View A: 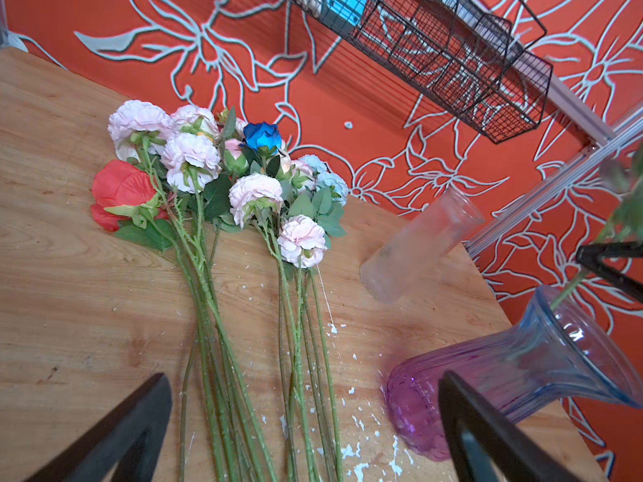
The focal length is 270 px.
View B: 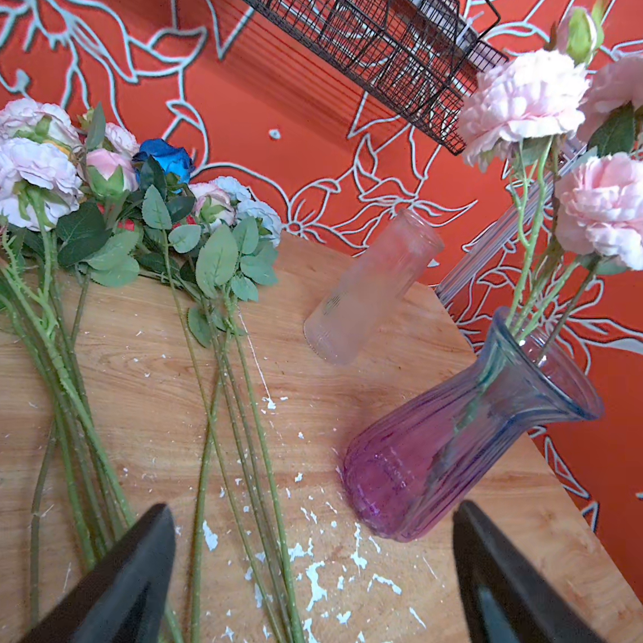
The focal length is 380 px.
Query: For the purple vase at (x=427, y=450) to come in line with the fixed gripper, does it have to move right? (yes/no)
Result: No.
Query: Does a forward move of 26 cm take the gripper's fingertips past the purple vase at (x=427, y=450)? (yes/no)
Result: Yes.
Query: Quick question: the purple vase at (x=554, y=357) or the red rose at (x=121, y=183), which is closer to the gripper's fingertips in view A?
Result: The purple vase.
